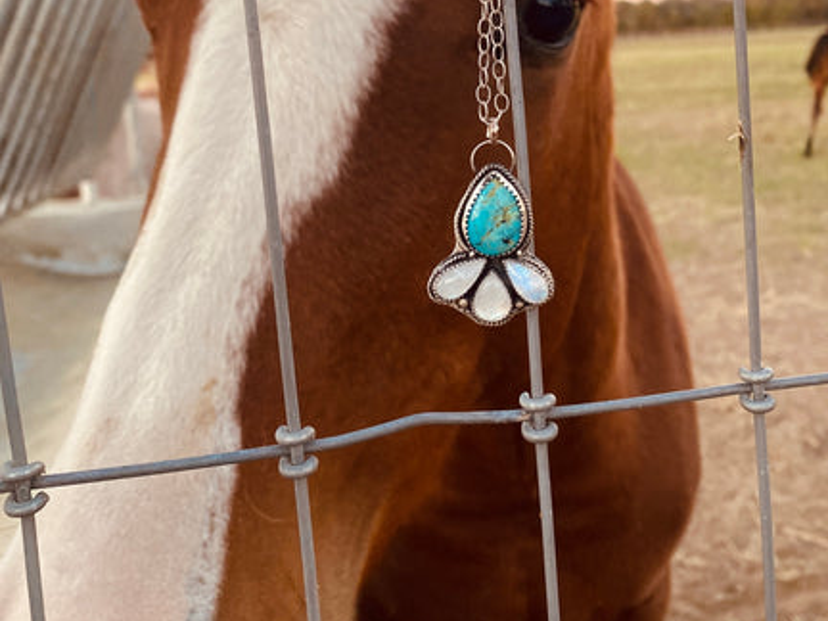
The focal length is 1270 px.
**Any idea how wide the turquoise stone is? In inches, please. Reply in plain English.**
The breadth of the turquoise stone is about 0.5 inches.

**Any idea how wide the pendant is? In inches, please. Reply in plain English.**
The breadth of the pendant is about 0.9 inches.

**How long does the pendant measure from end to end? In inches, please. Reply in plain English.**
The estimated length of the pendant is 1.4 inches.

**Check the length of the turquoise stone. In inches, please. Reply in plain English.**
The actual length of the turquoise stone is close to 0.7 inches.

